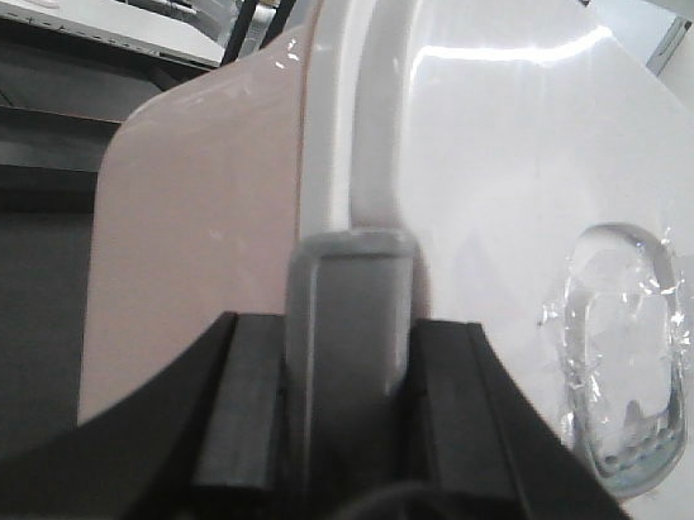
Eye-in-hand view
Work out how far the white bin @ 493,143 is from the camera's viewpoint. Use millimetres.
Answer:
Approximately 154mm.
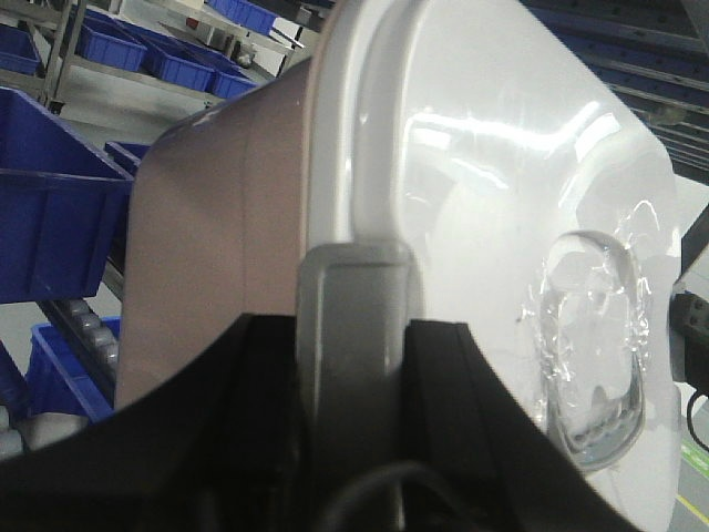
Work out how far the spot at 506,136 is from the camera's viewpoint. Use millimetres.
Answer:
Approximately 170mm.
